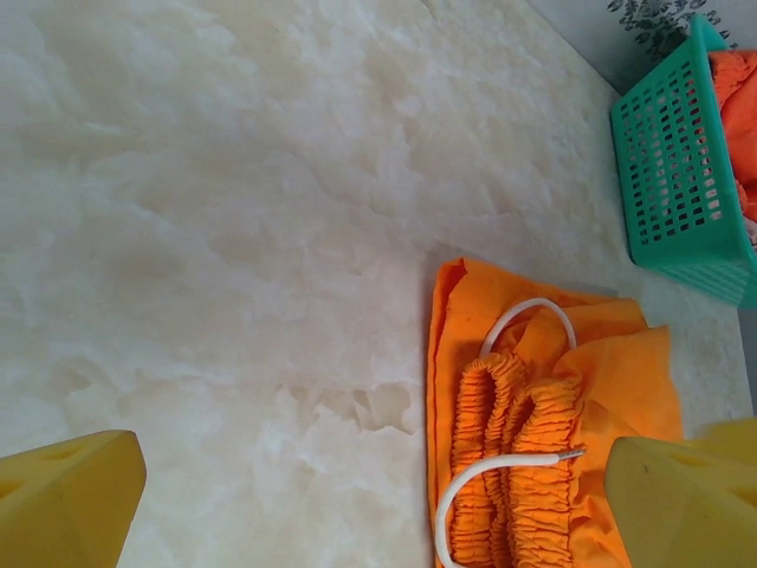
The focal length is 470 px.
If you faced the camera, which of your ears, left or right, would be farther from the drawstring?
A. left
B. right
B
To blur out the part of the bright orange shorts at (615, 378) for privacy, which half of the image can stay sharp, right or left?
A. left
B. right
A
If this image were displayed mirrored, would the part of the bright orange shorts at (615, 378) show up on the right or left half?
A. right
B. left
B
